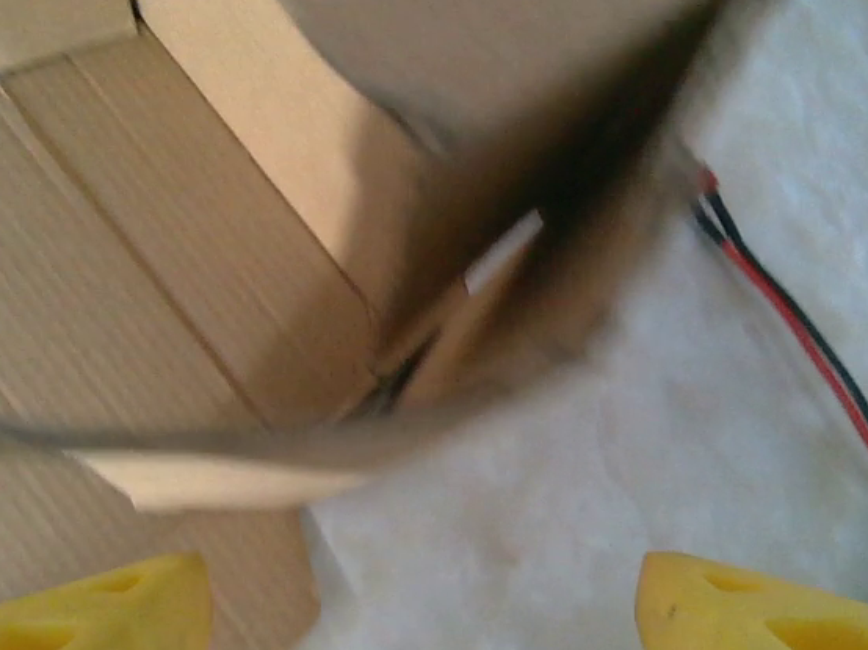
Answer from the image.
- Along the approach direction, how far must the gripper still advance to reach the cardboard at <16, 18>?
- 14.1 centimeters from the fingertips.
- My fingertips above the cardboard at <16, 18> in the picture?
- No.
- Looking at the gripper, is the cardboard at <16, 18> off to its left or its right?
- My answer: left.
